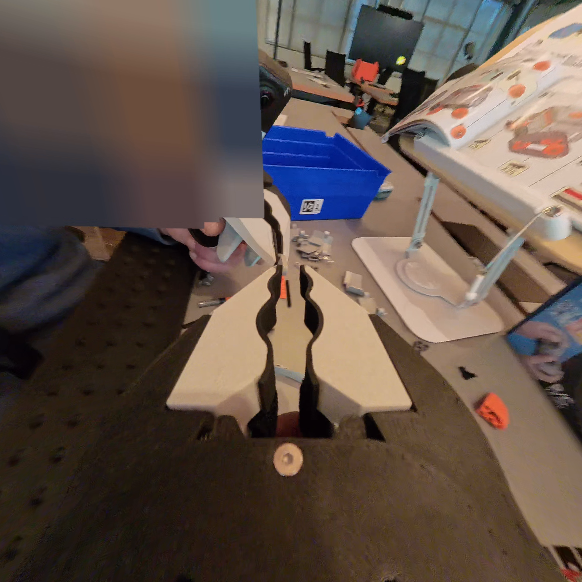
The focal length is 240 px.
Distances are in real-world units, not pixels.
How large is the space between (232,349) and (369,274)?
0.345 meters

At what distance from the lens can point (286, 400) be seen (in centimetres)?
23.2

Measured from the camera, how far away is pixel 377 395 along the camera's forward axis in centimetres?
6.6

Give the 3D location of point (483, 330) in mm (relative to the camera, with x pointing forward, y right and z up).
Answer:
(342, 270, -55)

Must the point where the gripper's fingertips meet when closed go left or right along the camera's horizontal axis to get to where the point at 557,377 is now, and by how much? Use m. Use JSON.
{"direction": "right", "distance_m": 0.304}

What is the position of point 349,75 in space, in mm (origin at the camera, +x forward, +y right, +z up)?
(4782, 1149, 4224)

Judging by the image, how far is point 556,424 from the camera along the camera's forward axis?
0.266 meters

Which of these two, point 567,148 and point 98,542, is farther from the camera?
point 567,148

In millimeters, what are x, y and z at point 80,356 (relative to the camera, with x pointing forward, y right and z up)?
(206, -178, -56)

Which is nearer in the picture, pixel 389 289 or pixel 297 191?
pixel 389 289

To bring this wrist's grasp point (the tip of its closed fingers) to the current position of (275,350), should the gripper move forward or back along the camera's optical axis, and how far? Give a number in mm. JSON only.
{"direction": "forward", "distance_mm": 115}

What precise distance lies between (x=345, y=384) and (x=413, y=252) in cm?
43.8

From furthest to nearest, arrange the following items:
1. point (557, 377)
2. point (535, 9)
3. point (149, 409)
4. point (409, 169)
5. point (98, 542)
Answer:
point (535, 9)
point (409, 169)
point (557, 377)
point (149, 409)
point (98, 542)

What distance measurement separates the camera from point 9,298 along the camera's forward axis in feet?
0.673

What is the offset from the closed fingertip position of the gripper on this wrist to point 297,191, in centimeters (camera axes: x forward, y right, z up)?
(25.4, 1.0, 15.1)

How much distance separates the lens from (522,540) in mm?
43

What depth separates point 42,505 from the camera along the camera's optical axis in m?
0.145

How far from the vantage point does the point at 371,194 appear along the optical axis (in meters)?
0.469

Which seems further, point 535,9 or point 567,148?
point 535,9

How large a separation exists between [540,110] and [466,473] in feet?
1.237

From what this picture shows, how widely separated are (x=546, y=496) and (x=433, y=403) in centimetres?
28.4

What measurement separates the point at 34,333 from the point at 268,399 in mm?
267

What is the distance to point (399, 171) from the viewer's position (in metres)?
0.810

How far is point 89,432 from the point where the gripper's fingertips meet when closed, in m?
0.184

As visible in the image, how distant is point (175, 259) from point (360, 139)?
110.5 cm

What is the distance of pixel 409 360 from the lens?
0.250 feet

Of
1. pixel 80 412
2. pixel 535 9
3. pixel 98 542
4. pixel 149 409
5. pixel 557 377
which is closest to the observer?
pixel 98 542
